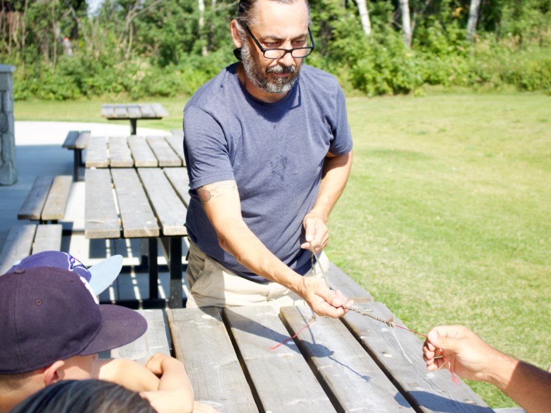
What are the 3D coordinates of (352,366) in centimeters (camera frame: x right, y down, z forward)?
(24, 49, 222)

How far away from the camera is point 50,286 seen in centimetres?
154

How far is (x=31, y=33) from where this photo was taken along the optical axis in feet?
62.7

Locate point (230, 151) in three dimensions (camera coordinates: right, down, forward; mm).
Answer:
(-158, -193, 2568)

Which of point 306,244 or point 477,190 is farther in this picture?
point 477,190

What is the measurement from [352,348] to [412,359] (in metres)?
0.20

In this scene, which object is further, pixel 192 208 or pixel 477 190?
pixel 477 190

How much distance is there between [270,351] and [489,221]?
5291mm

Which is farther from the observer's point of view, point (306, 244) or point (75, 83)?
point (75, 83)

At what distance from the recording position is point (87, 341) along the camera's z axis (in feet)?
5.23

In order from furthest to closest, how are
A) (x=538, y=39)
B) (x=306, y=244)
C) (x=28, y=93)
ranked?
(x=538, y=39) > (x=28, y=93) > (x=306, y=244)

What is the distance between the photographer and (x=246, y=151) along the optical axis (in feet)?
8.49

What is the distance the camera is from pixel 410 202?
7908mm

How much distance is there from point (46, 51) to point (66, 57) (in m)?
0.54

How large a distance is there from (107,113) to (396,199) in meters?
3.78

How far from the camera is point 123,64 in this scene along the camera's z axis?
20089 millimetres

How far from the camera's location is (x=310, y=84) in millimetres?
2743

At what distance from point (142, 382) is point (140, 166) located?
3.82 meters

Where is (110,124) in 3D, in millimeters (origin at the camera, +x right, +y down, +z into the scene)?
(-3163, -1563, 13825)

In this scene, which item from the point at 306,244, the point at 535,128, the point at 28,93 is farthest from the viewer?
the point at 28,93

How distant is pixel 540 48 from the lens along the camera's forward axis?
68.8 ft

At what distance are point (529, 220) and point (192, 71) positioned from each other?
14.9 metres

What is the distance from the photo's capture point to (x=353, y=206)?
7.69m
